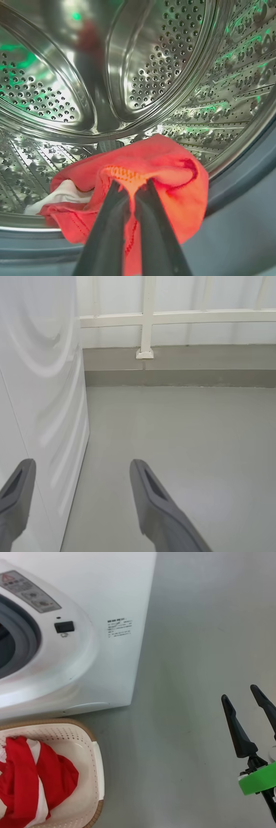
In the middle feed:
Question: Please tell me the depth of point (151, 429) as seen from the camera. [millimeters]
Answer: 862 millimeters

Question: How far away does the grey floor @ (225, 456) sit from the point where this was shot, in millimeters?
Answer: 771 millimeters

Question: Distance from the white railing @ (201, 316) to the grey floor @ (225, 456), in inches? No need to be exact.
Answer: 25 inches

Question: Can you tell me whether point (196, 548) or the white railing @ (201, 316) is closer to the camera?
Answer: point (196, 548)

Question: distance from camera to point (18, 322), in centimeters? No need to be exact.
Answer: 27 centimeters

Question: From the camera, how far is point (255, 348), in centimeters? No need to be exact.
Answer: 129 centimeters

